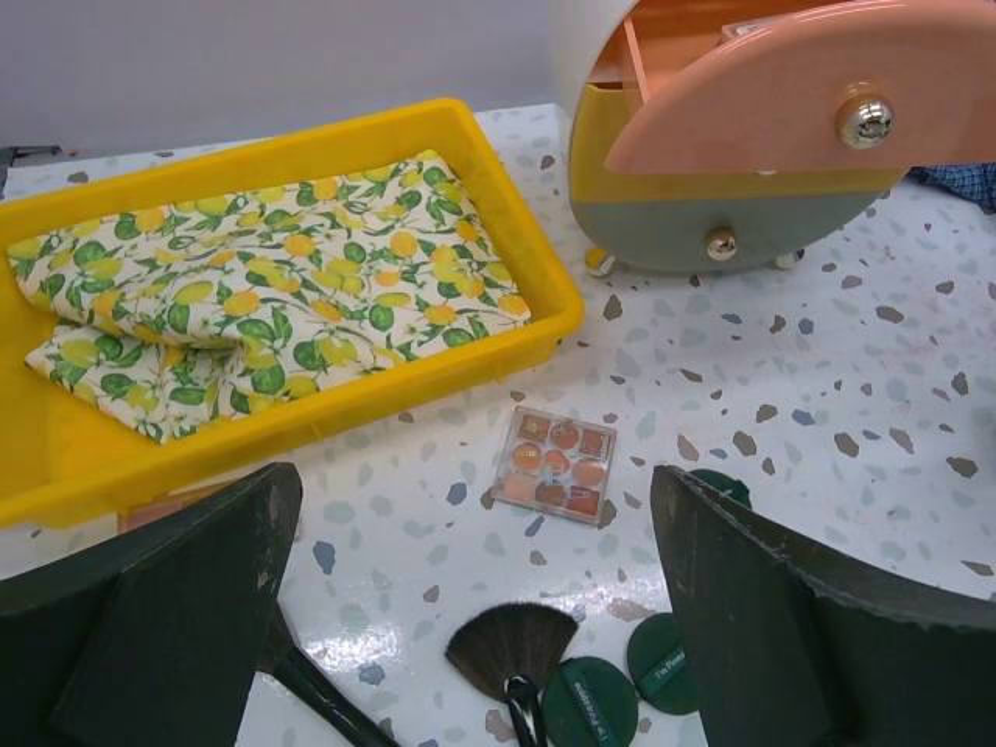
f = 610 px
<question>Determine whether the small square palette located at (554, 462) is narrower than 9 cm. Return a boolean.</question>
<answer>True</answer>
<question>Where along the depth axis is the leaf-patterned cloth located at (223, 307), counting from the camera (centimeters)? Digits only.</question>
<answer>37.3</answer>
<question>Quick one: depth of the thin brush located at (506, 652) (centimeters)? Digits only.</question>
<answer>33.3</answer>
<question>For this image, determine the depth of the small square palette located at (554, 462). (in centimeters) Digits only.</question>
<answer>39.2</answer>
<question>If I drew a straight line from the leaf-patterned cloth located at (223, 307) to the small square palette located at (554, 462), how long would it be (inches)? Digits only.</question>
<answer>9.0</answer>
